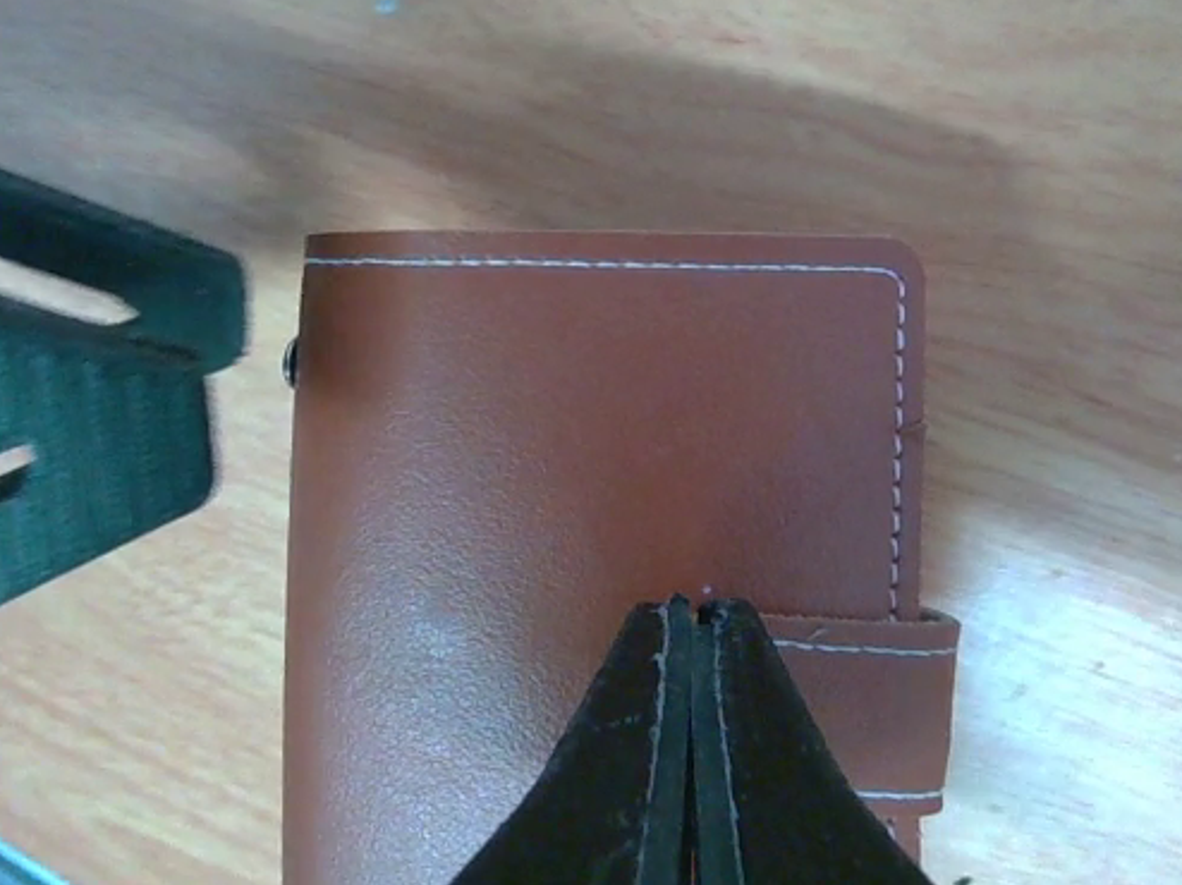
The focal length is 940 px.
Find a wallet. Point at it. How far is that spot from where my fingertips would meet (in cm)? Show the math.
Where the fingertips would meet: at (690, 651), depth ~ 9.5 cm
Wallet: at (556, 431), depth ~ 10.3 cm
Ahead = object depth - fingertip depth = 10.3 - 9.5 = 0.8 cm
Right of the fingertips ~ -1.5 cm
Down from the fingertips ~ -2.1 cm
Total distance = sqrt(ahead**2 + right**2 + down**2) = sqrt(0.8**2 + (-1.5)**2 + (-2.1)**2) = 2.7 cm
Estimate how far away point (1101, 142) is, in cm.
11.9
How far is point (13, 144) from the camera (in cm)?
17.8
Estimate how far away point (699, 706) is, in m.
0.07
